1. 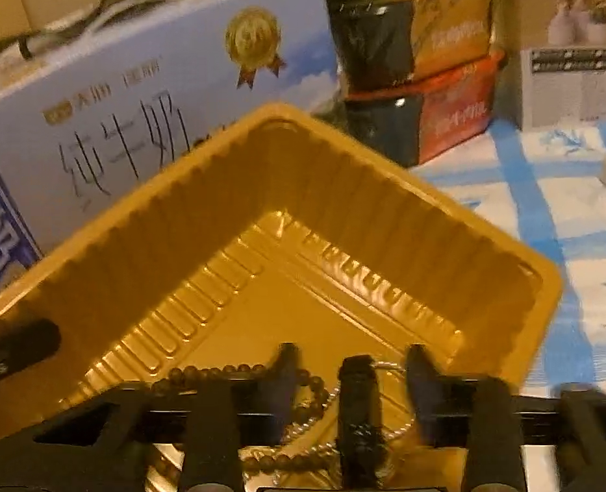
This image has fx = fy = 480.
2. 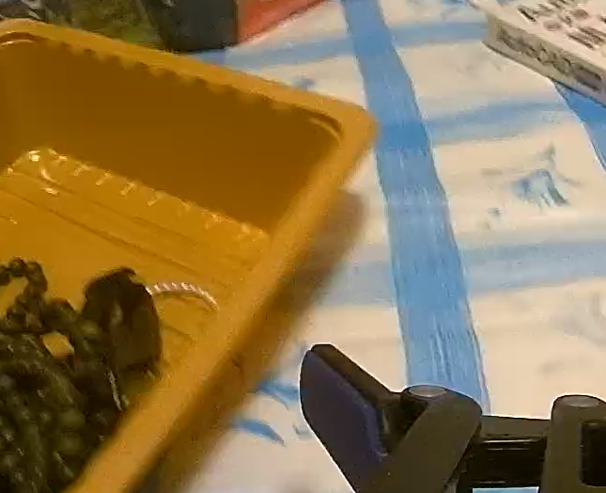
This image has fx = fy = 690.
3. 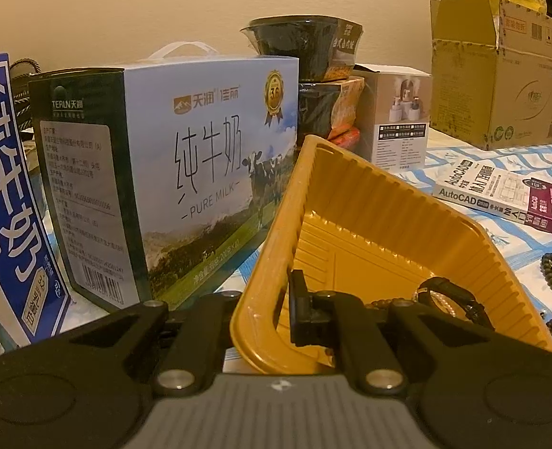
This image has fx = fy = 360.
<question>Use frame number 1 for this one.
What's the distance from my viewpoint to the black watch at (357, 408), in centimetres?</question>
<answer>21.5 cm</answer>
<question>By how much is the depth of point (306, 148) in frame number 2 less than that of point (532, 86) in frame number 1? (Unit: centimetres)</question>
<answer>13.7 cm</answer>
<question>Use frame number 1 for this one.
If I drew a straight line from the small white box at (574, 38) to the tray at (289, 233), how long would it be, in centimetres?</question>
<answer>34.2 cm</answer>
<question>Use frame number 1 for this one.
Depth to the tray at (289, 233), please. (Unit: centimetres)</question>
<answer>32.9 cm</answer>
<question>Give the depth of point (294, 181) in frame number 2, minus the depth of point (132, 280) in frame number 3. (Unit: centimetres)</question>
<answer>6.4 cm</answer>
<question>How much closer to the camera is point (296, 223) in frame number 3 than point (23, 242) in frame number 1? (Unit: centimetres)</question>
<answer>21.6 cm</answer>
